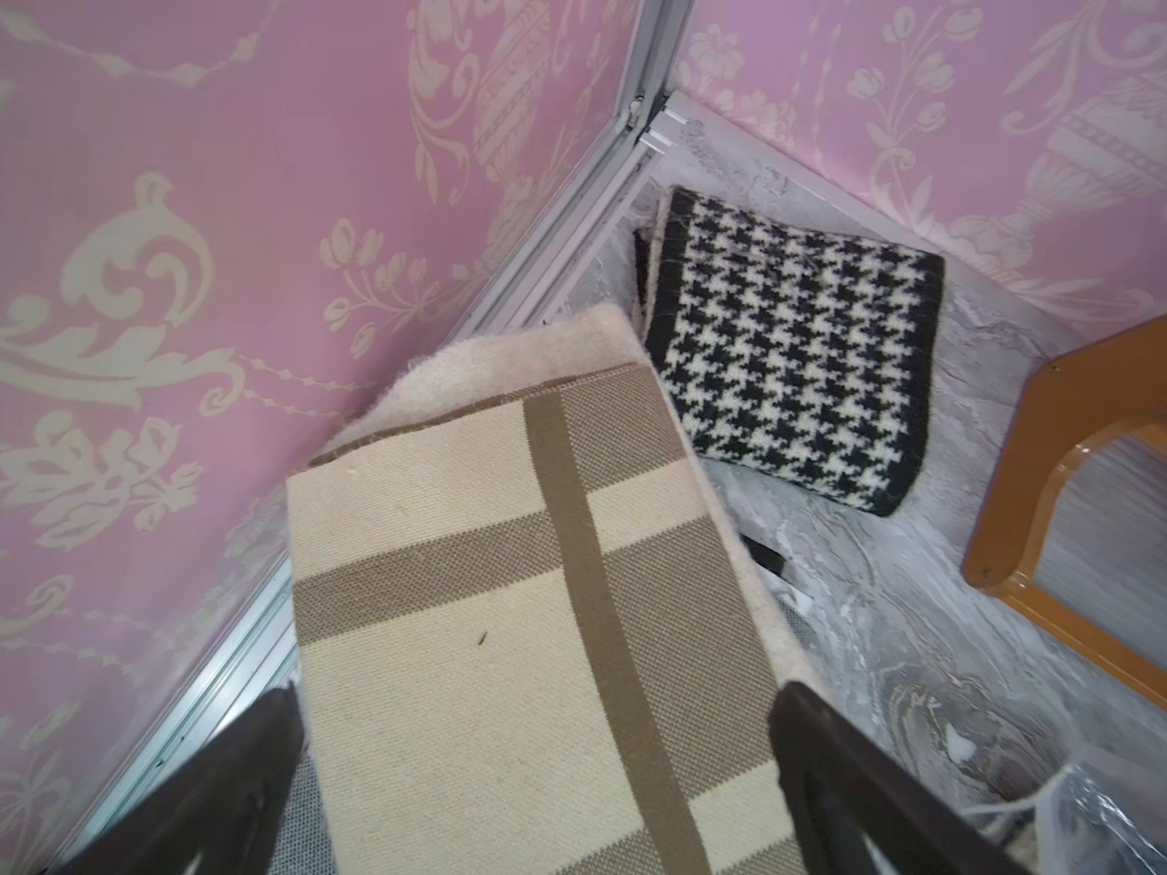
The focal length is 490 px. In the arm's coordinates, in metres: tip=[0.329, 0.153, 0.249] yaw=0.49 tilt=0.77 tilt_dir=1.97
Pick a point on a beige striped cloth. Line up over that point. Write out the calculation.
Beige striped cloth: pixel (539, 682)
Going straight down, the gripper lands at: (508, 635)
Offset right in the image ≈ 0.015 m
Offset up in the image ≈ -0.021 m
Image right, in the arm's axes = (cos(yaw), sin(yaw)) = (cos(0.49), sin(0.49)) = (0.882, 0.471)
Image up, in the arm's axes = (-sin(yaw), cos(yaw)) = (-0.471, 0.882)
Move = offset right * image right + offset up * image up = 0.015 * (0.882, 0.471) + (-0.021) * (-0.471, 0.882) = (0.023, -0.011) m
Target = tip + move = (0.329, 0.153) + (0.023, -0.011) = (0.352, 0.142) m
Length of the move = sqrt(0.023^2 + (-0.011)^2) = 0.025 m
Already lined up (within 0.02 m)? 0.025 >= 0.02, so no
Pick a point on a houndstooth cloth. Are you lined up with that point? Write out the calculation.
Houndstooth cloth: pixel (792, 320)
Going straight down, the gripper lands at: (508, 635)
Offset right in the image ≈ 0.196 m
Offset up in the image ≈ 0.188 m
Image right, in the arm's axes = (cos(yaw), sin(yaw)) = (cos(0.49), sin(0.49)) = (0.882, 0.471)
Image up, in the arm's axes = (-sin(yaw), cos(yaw)) = (-0.471, 0.882)
Move = offset right * image right + offset up * image up = 0.196 * (0.882, 0.471) + 0.188 * (-0.471, 0.882) = (0.084, 0.258) m
Target = tip + move = (0.329, 0.153) + (0.084, 0.258) = (0.413, 0.411) m
Length of the move = sqrt(0.084^2 + 0.258^2) = 0.271 m
Lined up (within 0.02 m)? 0.271 >= 0.02, so no
